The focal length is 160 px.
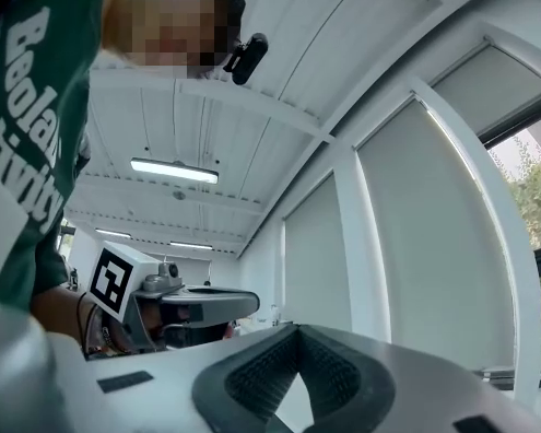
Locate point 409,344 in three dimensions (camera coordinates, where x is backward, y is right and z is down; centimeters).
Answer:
(-59.6, 81.8, 77.5)

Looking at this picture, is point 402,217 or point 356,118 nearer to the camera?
point 402,217

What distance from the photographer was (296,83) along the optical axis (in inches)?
52.50

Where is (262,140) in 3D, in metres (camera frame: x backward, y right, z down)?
(-1.953, -0.110, -0.912)

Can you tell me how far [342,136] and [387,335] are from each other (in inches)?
69.45

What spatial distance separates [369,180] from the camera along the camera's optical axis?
1270 millimetres

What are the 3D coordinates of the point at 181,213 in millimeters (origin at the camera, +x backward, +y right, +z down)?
(-3478, -1905, -88)

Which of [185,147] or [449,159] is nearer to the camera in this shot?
[449,159]

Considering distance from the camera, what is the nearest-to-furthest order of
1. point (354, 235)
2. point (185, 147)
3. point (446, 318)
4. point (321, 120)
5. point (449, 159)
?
point (446, 318) < point (449, 159) < point (354, 235) < point (321, 120) < point (185, 147)

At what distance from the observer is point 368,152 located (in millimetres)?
1337

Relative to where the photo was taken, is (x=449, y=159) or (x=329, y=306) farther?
(x=329, y=306)

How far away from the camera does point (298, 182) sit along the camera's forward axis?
224.7 centimetres

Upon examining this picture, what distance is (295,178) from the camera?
2336mm

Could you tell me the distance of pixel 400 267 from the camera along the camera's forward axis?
2.764ft

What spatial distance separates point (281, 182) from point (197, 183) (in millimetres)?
1350

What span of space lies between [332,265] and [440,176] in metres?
1.179

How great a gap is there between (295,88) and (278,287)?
2.498 m

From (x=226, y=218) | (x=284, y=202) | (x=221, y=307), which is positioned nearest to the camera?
(x=221, y=307)

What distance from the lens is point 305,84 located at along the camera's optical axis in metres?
1.330

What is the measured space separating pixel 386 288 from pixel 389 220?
499mm

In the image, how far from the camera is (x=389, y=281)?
2.923 feet

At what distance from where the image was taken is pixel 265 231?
3.323 meters

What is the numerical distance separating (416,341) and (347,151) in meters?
1.659
